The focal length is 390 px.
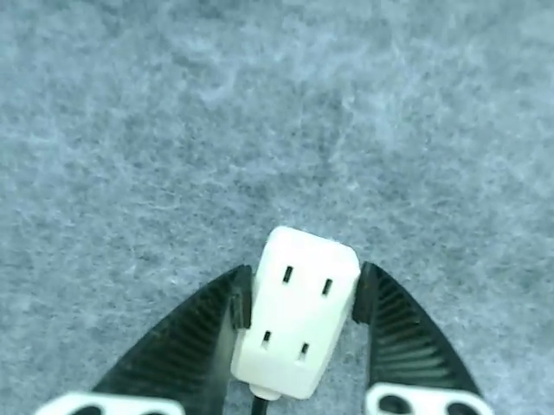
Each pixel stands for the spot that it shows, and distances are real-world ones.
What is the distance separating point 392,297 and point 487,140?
5.5cm

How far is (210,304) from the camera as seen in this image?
10.6 centimetres

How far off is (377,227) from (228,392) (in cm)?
7.9

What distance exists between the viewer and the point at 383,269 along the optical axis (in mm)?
126

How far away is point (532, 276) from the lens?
12.4 centimetres

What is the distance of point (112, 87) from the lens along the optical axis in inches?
4.67

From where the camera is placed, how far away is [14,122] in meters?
0.122

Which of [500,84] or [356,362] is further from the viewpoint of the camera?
[356,362]

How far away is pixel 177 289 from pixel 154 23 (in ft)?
0.272

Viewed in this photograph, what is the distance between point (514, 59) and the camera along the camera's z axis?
0.367ft

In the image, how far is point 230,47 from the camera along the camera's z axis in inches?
4.53

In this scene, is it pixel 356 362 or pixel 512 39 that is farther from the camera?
pixel 356 362

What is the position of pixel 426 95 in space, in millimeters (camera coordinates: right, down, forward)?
(41, -33, 115)

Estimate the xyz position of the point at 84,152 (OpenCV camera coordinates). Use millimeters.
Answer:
(-64, -17, 123)

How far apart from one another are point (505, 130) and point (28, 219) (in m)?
0.152

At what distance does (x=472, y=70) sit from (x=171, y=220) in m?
0.101

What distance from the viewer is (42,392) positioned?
0.142m

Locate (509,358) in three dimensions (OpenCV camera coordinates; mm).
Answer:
(74, 50, 130)

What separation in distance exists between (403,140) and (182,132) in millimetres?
68

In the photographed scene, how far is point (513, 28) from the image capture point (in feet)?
0.362
